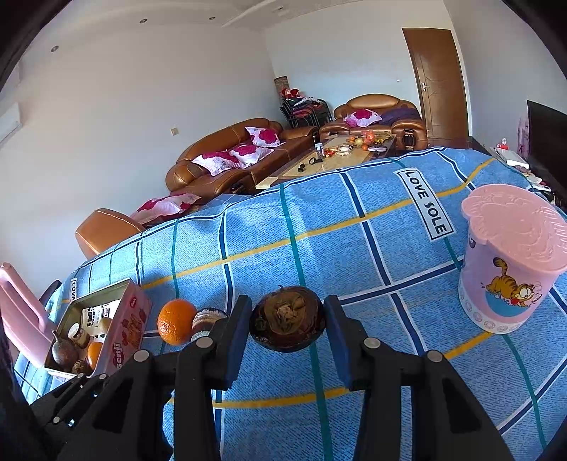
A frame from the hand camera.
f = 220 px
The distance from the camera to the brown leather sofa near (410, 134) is 2.210 metres.
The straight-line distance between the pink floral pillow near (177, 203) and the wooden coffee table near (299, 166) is 0.907 metres.
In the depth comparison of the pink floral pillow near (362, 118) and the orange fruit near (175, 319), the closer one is the orange fruit.
